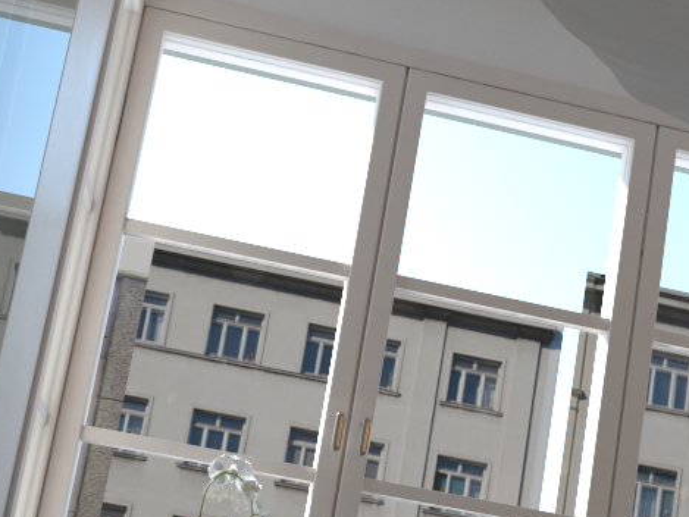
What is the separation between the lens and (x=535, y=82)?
354 centimetres

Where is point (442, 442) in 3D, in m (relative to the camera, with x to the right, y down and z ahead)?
(4.43, 8.25, 58.03)

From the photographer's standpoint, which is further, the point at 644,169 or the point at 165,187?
the point at 165,187

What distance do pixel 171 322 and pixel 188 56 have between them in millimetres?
23160

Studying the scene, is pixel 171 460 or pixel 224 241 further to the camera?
pixel 171 460

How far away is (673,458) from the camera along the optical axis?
173 ft

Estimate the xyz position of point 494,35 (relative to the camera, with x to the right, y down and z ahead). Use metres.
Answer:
(0.40, -0.58, 3.58)

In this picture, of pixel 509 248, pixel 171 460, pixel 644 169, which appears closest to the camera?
pixel 644 169

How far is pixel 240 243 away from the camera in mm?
3299

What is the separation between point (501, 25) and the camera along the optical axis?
359cm

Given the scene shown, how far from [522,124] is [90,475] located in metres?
30.0

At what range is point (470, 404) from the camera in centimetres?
5823

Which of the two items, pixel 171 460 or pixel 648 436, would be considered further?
pixel 171 460

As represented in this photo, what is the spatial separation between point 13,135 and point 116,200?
1.30 metres

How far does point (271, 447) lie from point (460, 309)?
10.8 metres

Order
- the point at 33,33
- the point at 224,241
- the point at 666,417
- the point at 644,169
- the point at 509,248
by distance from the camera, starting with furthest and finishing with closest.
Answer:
the point at 666,417 > the point at 509,248 > the point at 644,169 > the point at 224,241 > the point at 33,33

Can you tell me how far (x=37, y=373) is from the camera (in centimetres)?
261

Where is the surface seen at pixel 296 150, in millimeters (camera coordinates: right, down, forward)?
(-1111, -2438, 30837)

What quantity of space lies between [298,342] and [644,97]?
5940cm

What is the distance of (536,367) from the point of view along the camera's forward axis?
57.9m

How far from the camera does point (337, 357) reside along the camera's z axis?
322 cm

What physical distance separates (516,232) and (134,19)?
26.3m

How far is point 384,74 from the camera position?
349 centimetres
